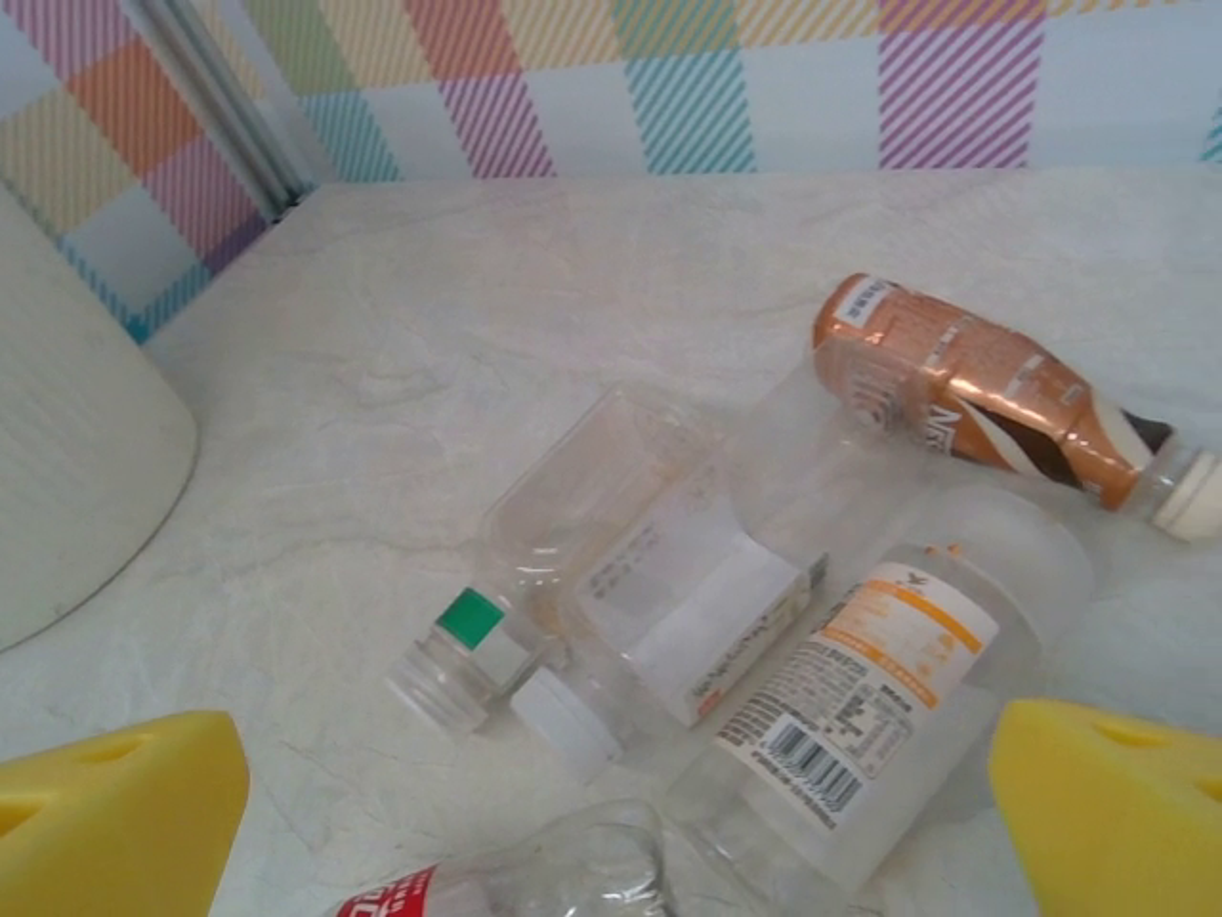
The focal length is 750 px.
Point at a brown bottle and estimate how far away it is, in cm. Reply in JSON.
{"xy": [974, 383], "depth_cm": 28.8}
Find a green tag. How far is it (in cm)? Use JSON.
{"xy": [470, 618], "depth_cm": 28.7}
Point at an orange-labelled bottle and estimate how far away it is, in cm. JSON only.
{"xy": [898, 690], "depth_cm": 21.7}
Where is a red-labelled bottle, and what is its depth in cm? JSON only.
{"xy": [518, 881], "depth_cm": 21.5}
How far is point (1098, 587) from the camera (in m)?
0.275
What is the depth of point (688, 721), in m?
0.275
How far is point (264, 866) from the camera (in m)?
0.294
